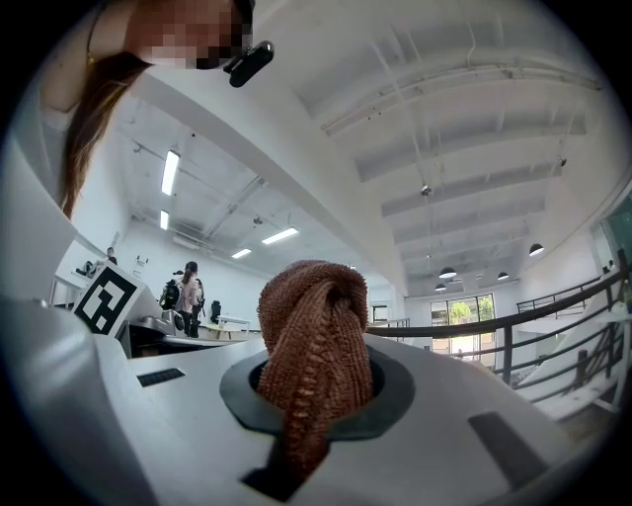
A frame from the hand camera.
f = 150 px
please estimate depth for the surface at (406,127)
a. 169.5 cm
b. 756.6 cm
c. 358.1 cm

a. 169.5 cm

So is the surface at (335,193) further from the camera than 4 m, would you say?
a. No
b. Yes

a. No

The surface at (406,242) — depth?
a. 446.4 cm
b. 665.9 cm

a. 446.4 cm

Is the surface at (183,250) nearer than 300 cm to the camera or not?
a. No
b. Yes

a. No

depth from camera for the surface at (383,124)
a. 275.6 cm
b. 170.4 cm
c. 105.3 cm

b. 170.4 cm

